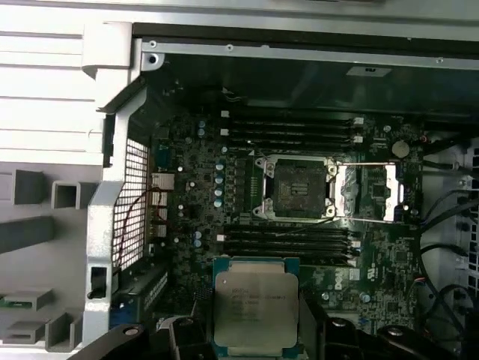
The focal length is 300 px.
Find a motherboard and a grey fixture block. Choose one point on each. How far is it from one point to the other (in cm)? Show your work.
Motherboard: at (318, 187), depth ≈ 33.8 cm
Grey fixture block: at (19, 234), depth ≈ 29.8 cm
Gap across the image ≈ 31.7 cm
Depth gap = 33.8 - 29.8 = 4.0 cm
Distance = √(gap across the image² + depth gap²) = √(31.7² + 4.0²) = 32.0 cm
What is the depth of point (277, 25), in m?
0.367
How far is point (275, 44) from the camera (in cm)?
19.3
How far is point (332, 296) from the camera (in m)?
0.340
